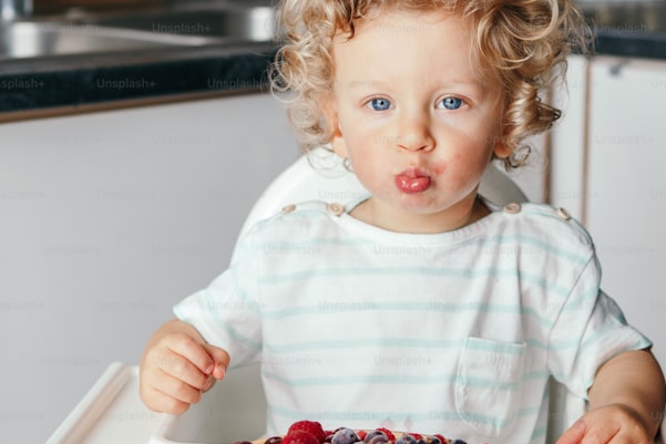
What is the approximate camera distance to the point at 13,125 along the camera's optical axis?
1.54 m

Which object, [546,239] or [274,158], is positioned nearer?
[546,239]

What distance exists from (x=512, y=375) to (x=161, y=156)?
0.76 m

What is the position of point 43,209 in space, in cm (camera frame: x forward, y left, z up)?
(158, 35, 1)

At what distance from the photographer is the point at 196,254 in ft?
5.87

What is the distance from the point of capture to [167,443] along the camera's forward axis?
0.87 m

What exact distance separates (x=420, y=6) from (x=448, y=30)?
30 mm

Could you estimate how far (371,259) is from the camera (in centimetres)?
110

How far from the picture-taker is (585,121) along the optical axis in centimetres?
202

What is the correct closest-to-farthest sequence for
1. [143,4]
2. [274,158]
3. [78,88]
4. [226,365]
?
1. [226,365]
2. [78,88]
3. [274,158]
4. [143,4]

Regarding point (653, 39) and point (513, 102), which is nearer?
point (513, 102)

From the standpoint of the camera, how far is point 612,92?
1973 mm

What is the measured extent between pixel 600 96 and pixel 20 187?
0.92 metres

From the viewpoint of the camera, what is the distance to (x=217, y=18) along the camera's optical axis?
2.46 meters

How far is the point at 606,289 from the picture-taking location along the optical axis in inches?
79.6

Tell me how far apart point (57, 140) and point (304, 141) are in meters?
0.47

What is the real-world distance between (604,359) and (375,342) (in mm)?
192

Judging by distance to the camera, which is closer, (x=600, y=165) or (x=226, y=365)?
(x=226, y=365)

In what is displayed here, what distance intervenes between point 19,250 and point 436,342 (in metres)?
0.67

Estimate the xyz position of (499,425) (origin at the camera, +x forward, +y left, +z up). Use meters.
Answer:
(1.09, -0.14, -0.17)

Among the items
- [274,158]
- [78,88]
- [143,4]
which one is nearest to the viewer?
[78,88]

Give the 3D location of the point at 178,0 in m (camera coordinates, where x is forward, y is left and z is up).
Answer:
(2.55, 0.30, 0.44)

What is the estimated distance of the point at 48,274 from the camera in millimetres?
1597
